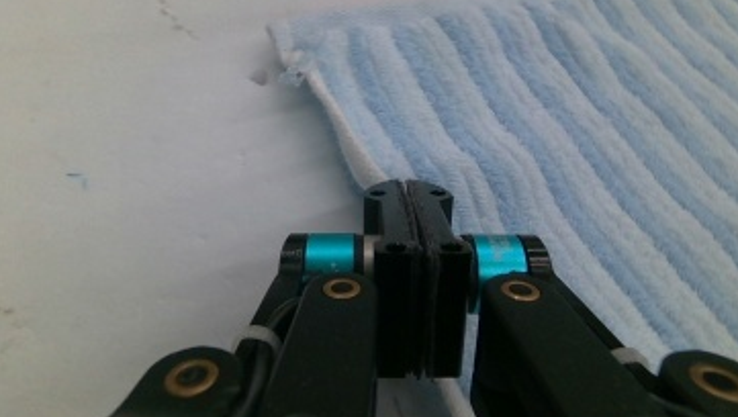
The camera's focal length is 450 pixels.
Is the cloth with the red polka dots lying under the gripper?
There are no red polka dots; the cloth has light blue and whitish stripes.

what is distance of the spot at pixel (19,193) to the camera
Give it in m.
It's roughly 0.108 m from the lens.

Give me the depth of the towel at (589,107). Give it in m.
That's 0.149 m.

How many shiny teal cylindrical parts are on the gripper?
Two

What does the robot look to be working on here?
It looks to be handling a cloth, maybe to fold or move it.

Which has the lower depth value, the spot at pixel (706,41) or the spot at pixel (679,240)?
Looks like the spot at pixel (679,240).

